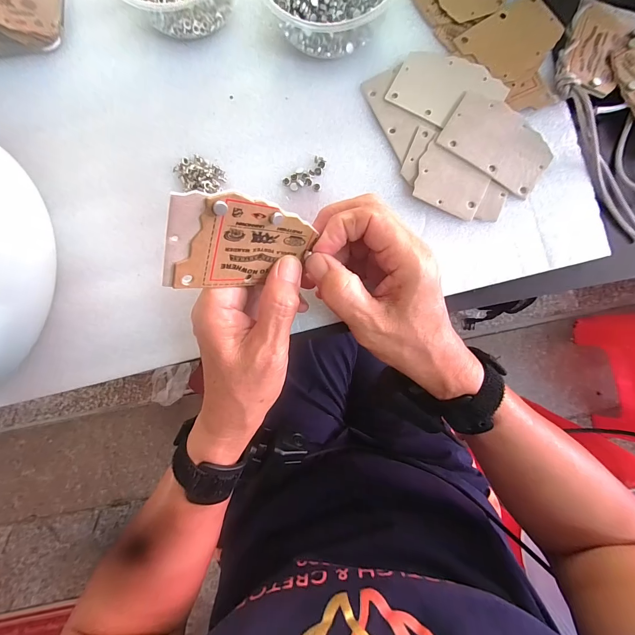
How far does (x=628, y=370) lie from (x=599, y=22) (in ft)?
2.889

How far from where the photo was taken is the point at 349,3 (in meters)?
0.244

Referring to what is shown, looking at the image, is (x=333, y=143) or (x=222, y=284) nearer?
(x=222, y=284)

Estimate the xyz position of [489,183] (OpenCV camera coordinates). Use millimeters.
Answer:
(135, -105, 247)

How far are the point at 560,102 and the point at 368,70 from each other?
0.156 metres

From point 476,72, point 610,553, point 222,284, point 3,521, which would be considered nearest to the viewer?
point 222,284

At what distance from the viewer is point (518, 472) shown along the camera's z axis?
238 millimetres

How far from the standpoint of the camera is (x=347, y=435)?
41.5cm

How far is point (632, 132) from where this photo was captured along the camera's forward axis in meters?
0.252

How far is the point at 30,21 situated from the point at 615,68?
18.86 inches

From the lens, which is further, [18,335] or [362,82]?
[362,82]

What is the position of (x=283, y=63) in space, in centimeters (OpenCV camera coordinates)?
(-2.9, -21.7, 27.0)

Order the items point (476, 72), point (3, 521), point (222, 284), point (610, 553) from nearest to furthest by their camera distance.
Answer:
point (222, 284)
point (610, 553)
point (476, 72)
point (3, 521)

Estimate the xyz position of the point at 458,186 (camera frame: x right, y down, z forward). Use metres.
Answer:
(0.110, -0.102, 0.246)

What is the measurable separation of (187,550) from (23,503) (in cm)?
127.5

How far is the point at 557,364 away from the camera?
98.5cm

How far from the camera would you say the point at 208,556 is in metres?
0.270

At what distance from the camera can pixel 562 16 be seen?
0.257 m

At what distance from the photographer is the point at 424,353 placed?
19.7 centimetres

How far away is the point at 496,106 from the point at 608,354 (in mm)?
948

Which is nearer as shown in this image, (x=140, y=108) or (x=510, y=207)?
(x=510, y=207)

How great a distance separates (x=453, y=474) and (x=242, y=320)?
0.347 m

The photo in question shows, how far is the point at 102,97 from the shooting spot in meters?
0.277
